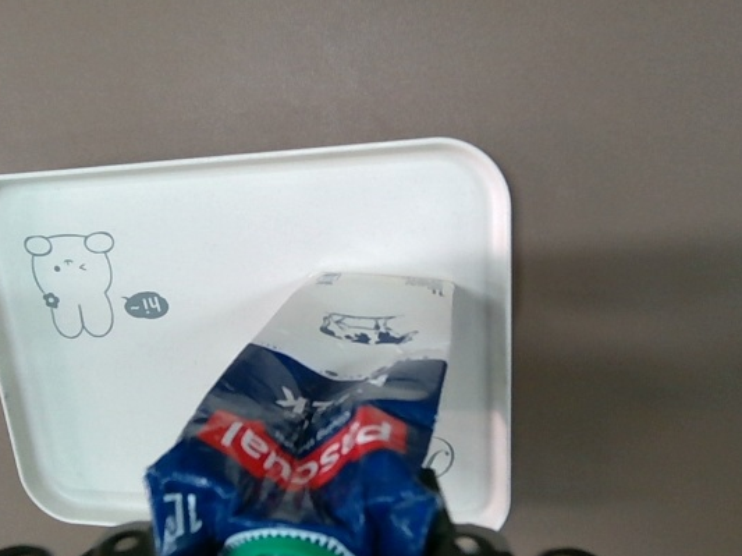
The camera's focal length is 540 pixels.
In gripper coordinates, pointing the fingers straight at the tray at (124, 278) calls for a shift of 12.0 cm to the left and 5.5 cm up.
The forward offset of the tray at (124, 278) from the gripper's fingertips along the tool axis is 15.7 cm.
